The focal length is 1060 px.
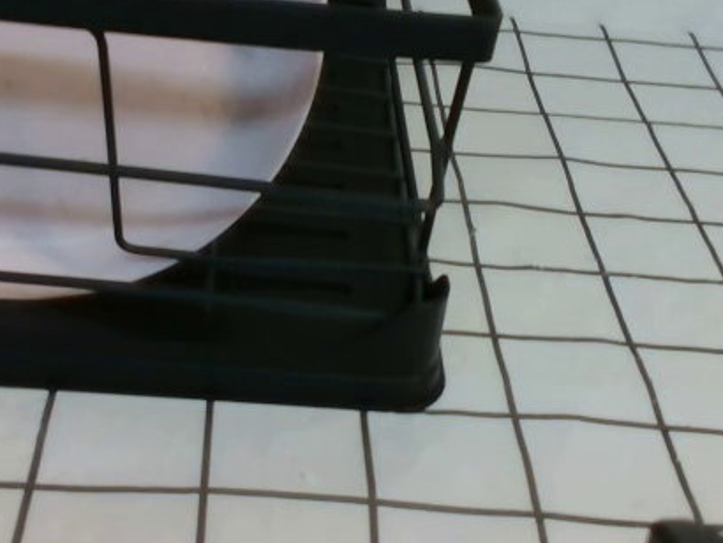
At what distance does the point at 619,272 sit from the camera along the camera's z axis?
1.446ft

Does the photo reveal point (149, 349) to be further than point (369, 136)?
No

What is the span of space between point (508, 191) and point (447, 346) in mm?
113

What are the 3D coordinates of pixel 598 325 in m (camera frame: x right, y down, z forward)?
(0.089, 0.021, 0.412)

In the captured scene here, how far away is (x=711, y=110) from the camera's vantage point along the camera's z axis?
21.92 inches

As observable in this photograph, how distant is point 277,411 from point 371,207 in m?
0.073

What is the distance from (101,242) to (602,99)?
29.4 centimetres

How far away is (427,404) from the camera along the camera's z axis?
1.174ft

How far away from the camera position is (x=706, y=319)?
427mm

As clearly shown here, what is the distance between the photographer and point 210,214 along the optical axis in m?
0.350

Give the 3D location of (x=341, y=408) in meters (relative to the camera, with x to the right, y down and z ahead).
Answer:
(-0.007, 0.045, 0.348)

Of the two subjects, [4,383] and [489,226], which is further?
[489,226]

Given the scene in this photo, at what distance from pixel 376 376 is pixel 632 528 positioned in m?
0.091

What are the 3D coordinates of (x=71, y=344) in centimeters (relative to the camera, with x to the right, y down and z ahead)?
(-9.2, 2.3, 33.1)

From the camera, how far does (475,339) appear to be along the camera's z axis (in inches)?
15.36

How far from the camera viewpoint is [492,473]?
1.121ft

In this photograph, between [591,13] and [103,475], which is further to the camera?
[591,13]

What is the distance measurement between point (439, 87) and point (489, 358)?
0.561ft

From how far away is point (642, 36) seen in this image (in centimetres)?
60.8

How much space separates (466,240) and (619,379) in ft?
0.288

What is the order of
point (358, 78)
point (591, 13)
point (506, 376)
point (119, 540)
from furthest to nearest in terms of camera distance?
point (591, 13) → point (358, 78) → point (506, 376) → point (119, 540)

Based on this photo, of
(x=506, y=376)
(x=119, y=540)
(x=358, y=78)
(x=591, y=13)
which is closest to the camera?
(x=119, y=540)

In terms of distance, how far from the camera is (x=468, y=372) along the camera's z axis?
0.376m
